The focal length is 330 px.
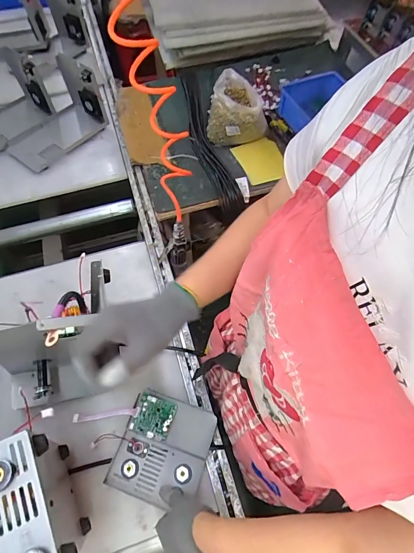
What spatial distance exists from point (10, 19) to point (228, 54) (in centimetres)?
94.6

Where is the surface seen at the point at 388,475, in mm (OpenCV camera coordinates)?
(116, 127, 210)

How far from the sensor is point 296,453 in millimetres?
355

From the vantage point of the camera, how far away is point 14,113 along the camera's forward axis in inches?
40.73

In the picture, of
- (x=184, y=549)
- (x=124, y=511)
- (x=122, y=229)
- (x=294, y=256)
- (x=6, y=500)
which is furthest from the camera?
(x=122, y=229)

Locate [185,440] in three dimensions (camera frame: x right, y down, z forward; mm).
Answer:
(-39, 303, 607)

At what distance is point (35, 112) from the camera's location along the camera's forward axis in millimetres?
1044

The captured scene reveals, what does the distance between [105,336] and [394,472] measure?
10.25 inches

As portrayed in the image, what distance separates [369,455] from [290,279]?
0.460ft

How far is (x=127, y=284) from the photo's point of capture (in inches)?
30.53

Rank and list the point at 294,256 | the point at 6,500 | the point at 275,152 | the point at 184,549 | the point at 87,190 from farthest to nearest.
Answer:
the point at 275,152 → the point at 87,190 → the point at 184,549 → the point at 6,500 → the point at 294,256

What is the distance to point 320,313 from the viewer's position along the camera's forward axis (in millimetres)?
266

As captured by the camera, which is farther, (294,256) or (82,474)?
(82,474)

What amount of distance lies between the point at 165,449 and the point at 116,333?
0.37 m

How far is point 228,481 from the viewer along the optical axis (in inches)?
23.03

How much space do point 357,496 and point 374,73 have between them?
30.4 cm

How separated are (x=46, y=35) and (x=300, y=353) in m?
1.52

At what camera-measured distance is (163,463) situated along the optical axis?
1.929 feet

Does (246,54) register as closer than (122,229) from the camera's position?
Yes

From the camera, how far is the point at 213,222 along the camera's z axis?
3.017 feet

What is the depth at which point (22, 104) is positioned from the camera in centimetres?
104.6

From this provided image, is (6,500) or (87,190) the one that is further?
(87,190)

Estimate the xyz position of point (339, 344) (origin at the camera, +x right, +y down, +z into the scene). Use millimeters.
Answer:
(102, 52, 252)
